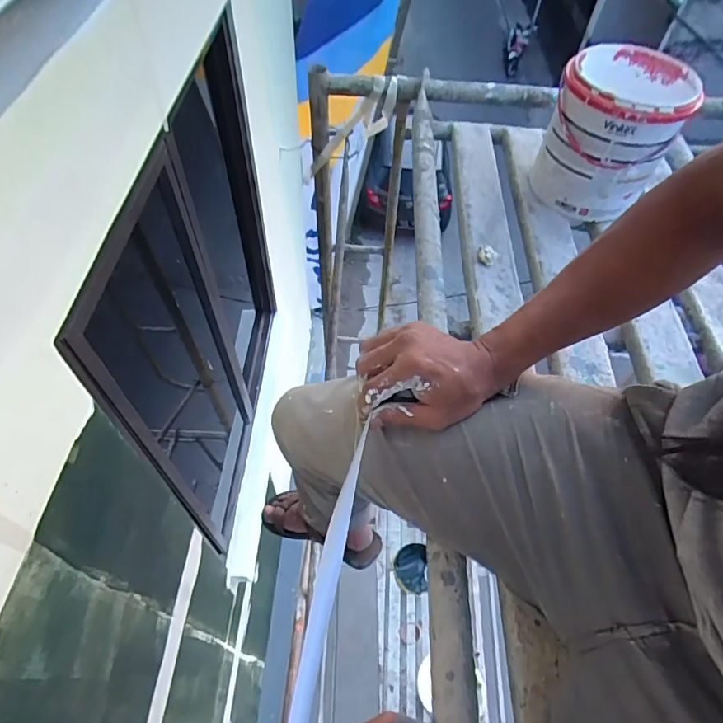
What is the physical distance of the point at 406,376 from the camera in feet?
1.40

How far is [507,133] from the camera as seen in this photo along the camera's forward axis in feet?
3.08

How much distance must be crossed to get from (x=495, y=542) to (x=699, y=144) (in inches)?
41.71

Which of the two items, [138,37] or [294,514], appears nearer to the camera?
[138,37]

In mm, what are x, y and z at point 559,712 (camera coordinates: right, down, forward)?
(146, 259, 362)

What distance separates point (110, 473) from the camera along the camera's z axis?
0.76m

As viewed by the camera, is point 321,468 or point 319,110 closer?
point 321,468

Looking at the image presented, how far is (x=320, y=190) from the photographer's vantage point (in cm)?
129.2

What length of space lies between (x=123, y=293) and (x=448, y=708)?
5.417 feet

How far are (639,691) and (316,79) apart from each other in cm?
105.1

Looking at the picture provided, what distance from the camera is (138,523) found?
2.765ft

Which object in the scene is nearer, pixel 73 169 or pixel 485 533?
pixel 485 533

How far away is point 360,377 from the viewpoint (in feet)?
1.54

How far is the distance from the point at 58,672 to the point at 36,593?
144 mm

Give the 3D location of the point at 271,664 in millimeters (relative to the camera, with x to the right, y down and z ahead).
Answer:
(-425, 1433, 2317)

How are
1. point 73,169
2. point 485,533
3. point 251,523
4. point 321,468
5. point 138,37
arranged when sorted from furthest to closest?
point 251,523, point 73,169, point 138,37, point 321,468, point 485,533

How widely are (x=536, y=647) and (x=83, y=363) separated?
65.7 centimetres

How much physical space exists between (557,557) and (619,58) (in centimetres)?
77.8

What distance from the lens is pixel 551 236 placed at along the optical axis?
77.4cm

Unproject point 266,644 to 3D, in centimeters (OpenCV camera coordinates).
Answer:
(-45.4, 135.3, 234.6)

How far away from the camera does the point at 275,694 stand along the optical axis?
2277 millimetres

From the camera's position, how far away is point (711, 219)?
406mm

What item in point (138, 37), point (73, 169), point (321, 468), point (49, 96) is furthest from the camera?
point (73, 169)
